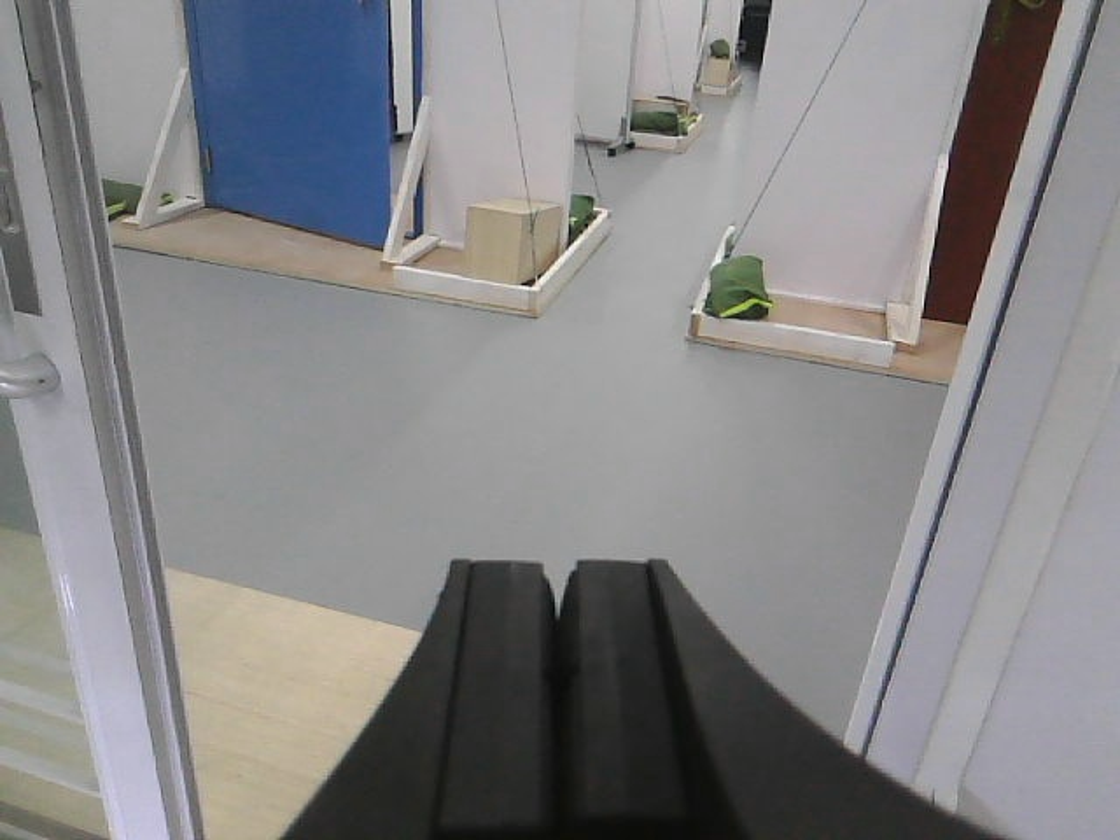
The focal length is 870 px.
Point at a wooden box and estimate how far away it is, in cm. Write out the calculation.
Location: (499, 244)
Edges: (515, 200), (515, 282)
Apparent size = 282 − 200 = 82 px
Physical size ≈ 28.9 cm
Depth = focal length × physical size ÷ apparent size = 870 × 28.9 ÷ 82 = 306.6 cm
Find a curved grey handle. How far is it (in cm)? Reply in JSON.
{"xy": [28, 377], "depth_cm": 66.0}
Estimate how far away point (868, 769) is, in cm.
7.2
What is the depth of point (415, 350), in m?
2.610
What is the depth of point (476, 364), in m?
2.551
